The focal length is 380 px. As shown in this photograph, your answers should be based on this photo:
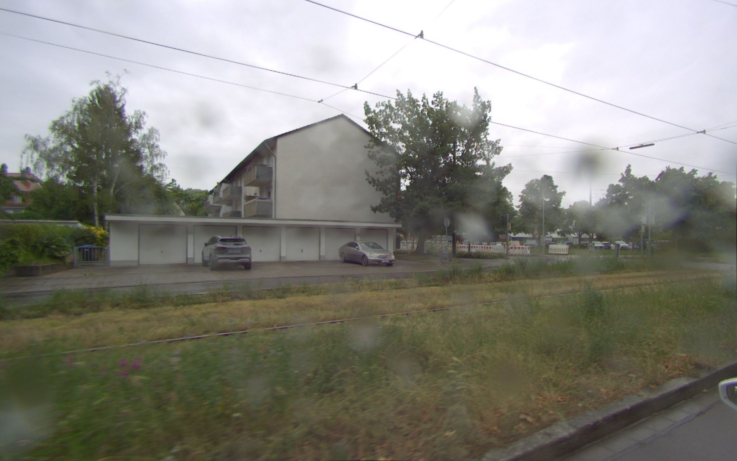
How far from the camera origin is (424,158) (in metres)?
28.8

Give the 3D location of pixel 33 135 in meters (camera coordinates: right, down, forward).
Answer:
(-26.53, -7.40, 29.68)

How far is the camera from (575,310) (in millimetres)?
5567

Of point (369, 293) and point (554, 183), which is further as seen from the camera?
point (554, 183)

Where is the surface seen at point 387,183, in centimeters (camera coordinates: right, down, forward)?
(152, -444, 3516)

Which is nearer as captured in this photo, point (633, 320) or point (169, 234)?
point (633, 320)

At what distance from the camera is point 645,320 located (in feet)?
19.3

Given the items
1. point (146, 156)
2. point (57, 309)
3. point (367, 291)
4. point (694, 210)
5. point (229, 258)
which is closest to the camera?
point (57, 309)

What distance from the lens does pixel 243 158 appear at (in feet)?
122

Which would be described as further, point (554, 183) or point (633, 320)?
point (554, 183)

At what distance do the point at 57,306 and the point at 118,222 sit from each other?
13.9 meters

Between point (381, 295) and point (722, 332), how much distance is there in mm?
6799

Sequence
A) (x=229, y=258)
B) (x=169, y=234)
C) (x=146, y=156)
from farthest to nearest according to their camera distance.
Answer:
1. (x=146, y=156)
2. (x=169, y=234)
3. (x=229, y=258)

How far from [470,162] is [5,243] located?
29.9 meters

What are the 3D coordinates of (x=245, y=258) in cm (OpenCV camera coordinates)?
(-596, 115, 1795)

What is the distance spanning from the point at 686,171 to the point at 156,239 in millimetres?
55303

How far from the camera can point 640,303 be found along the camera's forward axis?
6.78 m

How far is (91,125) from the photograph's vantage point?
29417mm

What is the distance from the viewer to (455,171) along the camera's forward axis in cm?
2785

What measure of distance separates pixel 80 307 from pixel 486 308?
337 inches

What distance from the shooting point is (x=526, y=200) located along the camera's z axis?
148 ft

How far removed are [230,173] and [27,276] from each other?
34.8m

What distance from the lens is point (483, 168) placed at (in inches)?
1121
